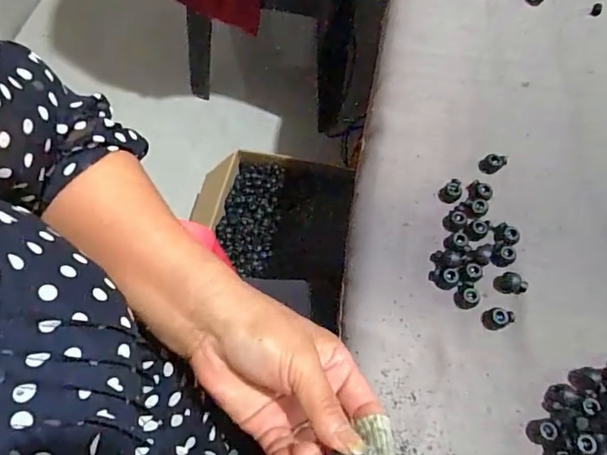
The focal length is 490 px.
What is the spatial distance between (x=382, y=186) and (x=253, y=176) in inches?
18.32

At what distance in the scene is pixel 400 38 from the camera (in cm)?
50.3

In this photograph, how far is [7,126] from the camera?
0.244m

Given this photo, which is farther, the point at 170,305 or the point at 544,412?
the point at 544,412

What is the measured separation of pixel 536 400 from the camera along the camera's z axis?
13.66 inches

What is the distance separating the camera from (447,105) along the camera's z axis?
1.499ft

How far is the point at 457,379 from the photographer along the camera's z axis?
35.0 centimetres

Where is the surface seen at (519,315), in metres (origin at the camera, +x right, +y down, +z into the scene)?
(0.166, 0.067, 0.374)

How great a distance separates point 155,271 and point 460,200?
256mm

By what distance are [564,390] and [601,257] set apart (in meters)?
0.122

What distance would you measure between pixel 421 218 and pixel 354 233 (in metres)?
0.057

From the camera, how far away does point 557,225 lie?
40.5 cm

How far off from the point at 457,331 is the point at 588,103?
0.901 feet

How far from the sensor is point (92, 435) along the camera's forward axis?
0.206m

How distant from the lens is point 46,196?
12.38 inches

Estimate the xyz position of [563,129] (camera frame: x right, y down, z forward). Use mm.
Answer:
(243, -92, 453)

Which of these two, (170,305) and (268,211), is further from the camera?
(268,211)

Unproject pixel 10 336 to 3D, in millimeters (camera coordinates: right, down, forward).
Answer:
(-117, 44, 194)

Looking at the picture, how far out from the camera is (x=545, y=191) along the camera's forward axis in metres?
0.422

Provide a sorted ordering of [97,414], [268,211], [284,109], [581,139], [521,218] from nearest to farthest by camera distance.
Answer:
1. [97,414]
2. [521,218]
3. [581,139]
4. [268,211]
5. [284,109]

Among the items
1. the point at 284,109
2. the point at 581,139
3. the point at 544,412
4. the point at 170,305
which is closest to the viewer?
the point at 170,305

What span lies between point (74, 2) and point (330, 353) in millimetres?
1397

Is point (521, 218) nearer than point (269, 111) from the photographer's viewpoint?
Yes
